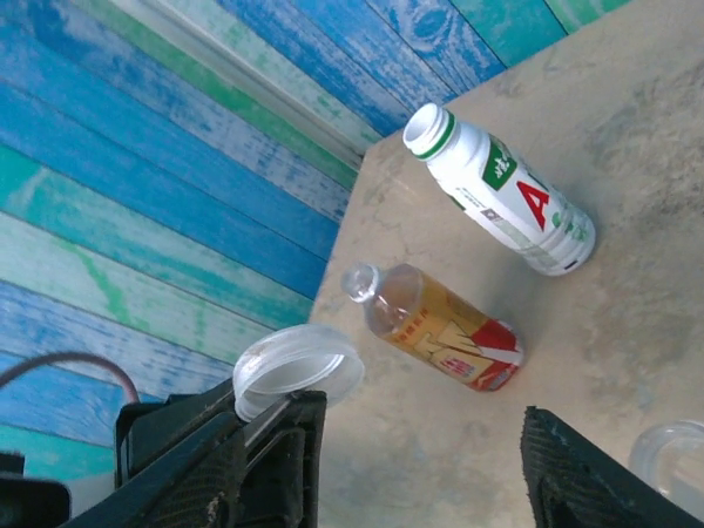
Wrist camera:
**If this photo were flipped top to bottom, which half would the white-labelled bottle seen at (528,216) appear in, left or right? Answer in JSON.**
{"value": "right"}

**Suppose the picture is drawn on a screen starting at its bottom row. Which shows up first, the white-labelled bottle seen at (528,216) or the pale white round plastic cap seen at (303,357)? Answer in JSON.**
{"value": "the pale white round plastic cap"}

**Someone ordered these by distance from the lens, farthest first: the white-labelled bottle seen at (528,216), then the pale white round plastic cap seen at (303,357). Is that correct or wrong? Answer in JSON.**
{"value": "correct"}

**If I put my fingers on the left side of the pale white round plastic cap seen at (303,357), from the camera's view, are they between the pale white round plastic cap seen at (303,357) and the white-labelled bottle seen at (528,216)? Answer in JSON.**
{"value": "no"}

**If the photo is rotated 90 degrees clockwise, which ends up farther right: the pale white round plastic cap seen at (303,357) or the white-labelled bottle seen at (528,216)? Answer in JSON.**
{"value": "the white-labelled bottle"}

